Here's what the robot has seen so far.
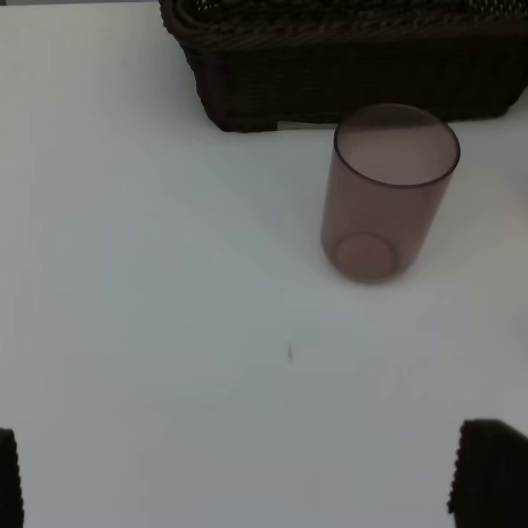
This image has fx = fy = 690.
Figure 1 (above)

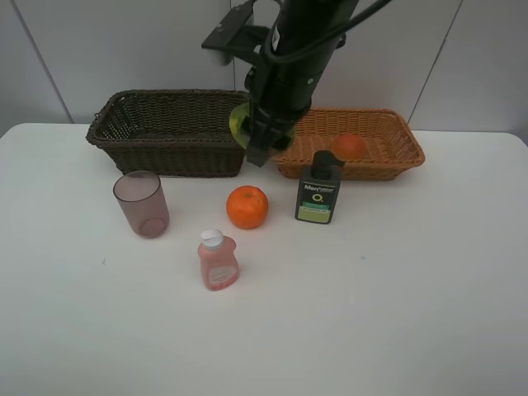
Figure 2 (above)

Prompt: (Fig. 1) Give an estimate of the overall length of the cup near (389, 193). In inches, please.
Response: ~4 inches

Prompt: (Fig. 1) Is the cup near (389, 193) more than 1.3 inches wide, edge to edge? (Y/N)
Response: Y

